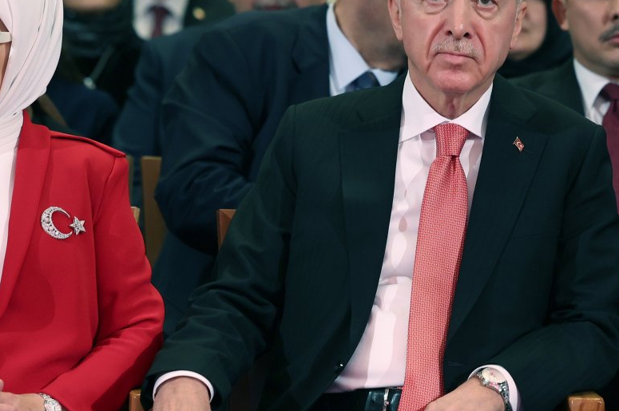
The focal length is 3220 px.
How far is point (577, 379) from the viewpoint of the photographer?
6.42 metres

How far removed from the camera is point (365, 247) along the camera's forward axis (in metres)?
6.65

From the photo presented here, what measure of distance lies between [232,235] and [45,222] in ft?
1.57

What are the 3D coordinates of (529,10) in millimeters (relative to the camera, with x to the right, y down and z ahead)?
(694, -614, 10121)

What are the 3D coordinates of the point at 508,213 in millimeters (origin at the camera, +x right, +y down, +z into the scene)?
(409, 17, 6613)

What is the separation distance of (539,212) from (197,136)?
1717mm

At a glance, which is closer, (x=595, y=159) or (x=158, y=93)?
(x=595, y=159)

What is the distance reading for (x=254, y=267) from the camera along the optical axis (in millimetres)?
6671

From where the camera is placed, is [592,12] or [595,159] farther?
[592,12]

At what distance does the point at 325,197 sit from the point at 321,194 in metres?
0.01

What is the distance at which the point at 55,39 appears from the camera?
680cm

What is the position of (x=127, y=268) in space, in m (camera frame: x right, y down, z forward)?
(-0.37, 0.13, 6.63)

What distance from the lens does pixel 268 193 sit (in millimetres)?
6812

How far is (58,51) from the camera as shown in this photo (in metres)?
6.81

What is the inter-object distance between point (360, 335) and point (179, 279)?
185 centimetres

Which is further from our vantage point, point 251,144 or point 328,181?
point 251,144

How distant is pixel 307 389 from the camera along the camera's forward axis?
656 cm

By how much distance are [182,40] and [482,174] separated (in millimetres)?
3401

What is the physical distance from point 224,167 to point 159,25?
4.93 m

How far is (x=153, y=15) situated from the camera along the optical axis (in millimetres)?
12927

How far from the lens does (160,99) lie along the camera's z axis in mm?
9882
